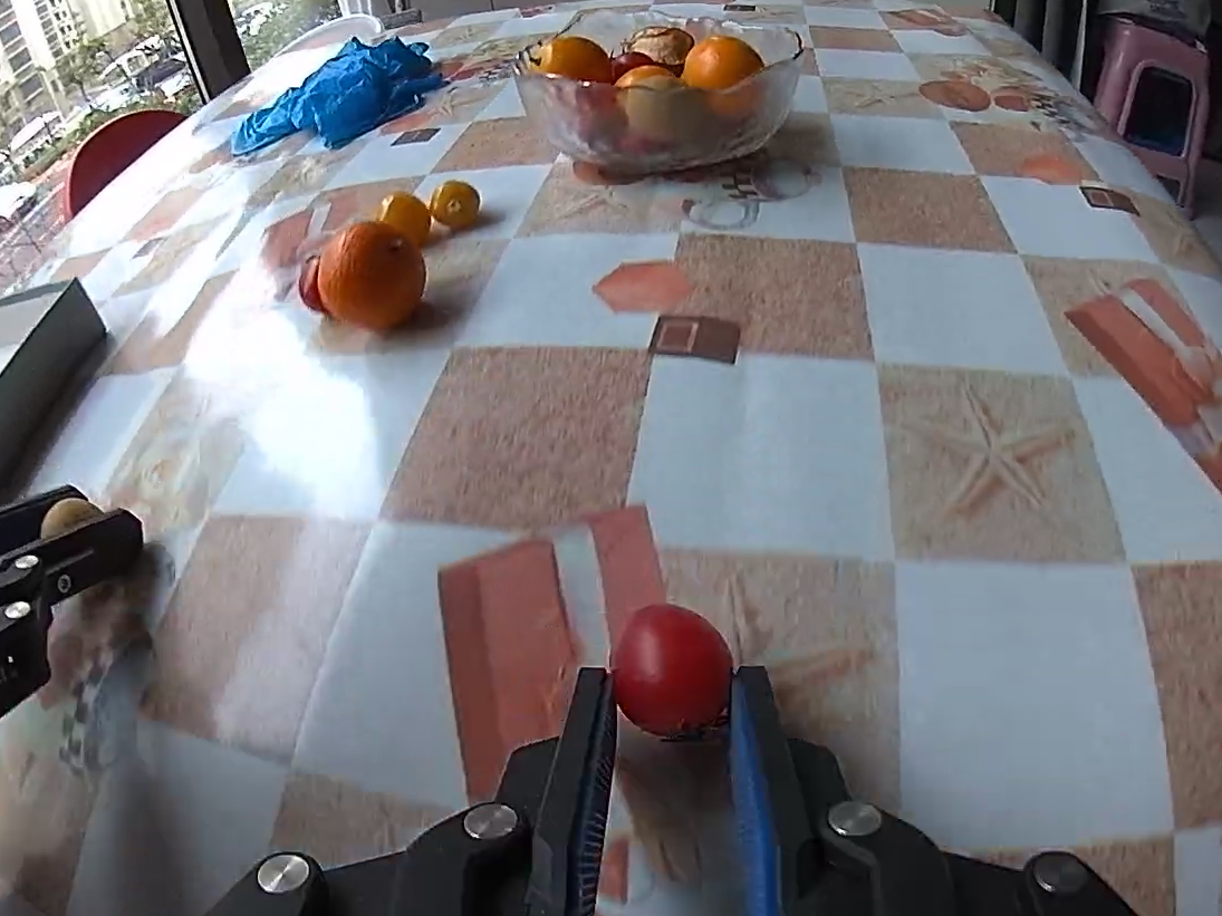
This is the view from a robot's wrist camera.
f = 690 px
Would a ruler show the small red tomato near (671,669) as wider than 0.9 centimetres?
Yes

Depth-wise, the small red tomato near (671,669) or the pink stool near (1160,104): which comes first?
small red tomato

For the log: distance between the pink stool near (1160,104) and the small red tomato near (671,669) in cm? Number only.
178.5

